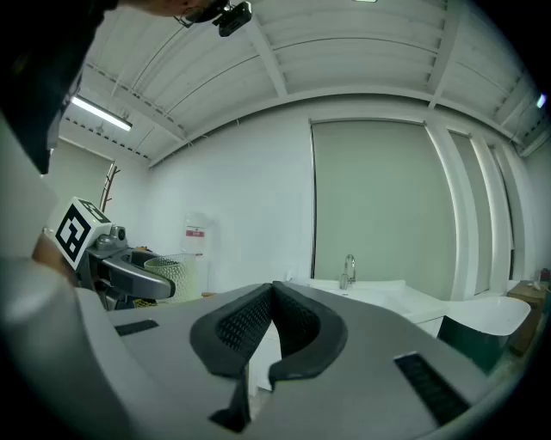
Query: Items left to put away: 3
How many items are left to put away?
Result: There are 3 items left to put away.
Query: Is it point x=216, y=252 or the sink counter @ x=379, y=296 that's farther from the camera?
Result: point x=216, y=252
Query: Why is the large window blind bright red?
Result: It isn't red; it's pale grey-green.
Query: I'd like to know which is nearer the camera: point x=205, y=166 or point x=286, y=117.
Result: point x=286, y=117
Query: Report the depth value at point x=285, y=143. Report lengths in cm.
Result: around 125.3 cm
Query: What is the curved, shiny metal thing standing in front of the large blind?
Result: It is a faucet.
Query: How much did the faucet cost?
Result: Can't tell from the photo.
